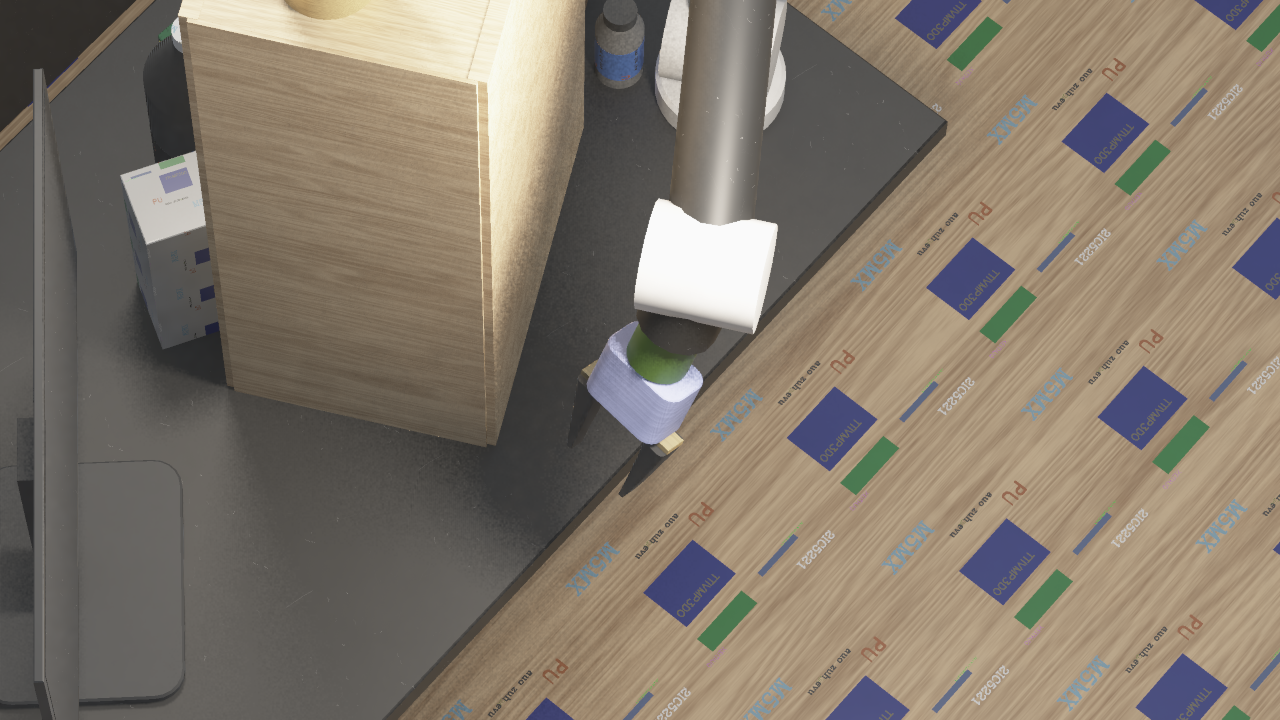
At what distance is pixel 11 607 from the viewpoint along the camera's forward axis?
4.374m

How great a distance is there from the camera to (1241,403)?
5.154 metres

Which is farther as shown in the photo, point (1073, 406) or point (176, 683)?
point (1073, 406)

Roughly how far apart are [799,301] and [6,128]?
82.5 cm

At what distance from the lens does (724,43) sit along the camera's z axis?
405.3 cm

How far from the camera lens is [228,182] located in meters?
4.113

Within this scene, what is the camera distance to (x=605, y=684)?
16.451ft

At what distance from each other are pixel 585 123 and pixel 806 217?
0.706 ft

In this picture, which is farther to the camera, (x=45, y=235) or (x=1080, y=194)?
(x=1080, y=194)

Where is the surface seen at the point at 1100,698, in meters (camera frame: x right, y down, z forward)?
(0.446, 0.328, 5.016)

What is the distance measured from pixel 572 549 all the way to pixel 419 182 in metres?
1.096

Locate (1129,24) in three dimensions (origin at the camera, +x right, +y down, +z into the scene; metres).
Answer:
(0.504, -0.345, 5.337)

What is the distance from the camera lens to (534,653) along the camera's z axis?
5.027 m

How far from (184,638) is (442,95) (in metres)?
0.684

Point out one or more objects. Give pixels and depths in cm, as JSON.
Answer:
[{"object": "bottle", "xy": [619, 44], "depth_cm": 453.9}]

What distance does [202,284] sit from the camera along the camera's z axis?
4.409m

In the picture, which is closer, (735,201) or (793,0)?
(735,201)

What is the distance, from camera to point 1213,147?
5.277 m
